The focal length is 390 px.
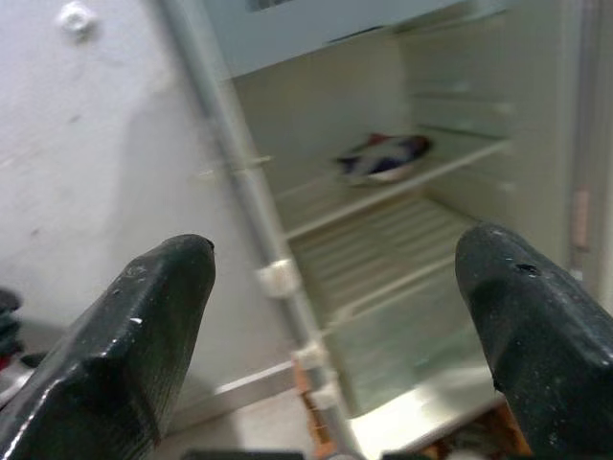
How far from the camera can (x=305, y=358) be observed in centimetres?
50.0

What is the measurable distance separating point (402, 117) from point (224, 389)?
796 mm

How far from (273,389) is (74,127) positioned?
0.772 meters

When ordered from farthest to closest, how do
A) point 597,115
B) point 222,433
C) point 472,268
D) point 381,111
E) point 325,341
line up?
1. point 222,433
2. point 381,111
3. point 325,341
4. point 597,115
5. point 472,268

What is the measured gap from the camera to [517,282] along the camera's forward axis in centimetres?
7.2

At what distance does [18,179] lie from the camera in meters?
0.731

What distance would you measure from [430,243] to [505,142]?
0.195 metres

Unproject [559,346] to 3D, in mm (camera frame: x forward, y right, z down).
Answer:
(61, 40, 19)

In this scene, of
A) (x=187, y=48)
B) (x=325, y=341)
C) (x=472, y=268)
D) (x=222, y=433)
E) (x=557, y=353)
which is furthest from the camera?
(x=222, y=433)

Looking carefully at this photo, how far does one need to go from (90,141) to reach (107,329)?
0.799 metres

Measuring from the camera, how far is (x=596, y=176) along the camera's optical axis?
46.4 centimetres

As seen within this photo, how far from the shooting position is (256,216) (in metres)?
0.408

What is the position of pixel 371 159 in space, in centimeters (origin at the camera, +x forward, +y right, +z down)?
(58.3, 9.3, -10.4)

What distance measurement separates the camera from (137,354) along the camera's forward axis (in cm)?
6.1

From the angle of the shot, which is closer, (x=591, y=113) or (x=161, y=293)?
(x=161, y=293)

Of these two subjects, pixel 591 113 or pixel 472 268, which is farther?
pixel 591 113

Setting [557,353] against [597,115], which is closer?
[557,353]

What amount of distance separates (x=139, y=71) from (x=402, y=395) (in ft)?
2.502

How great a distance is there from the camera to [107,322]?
2.42 inches

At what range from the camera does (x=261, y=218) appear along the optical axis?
1.344ft

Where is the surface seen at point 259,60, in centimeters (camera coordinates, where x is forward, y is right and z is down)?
(43.3, -5.6, -18.8)

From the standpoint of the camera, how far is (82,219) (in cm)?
78.8

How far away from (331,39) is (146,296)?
0.449m
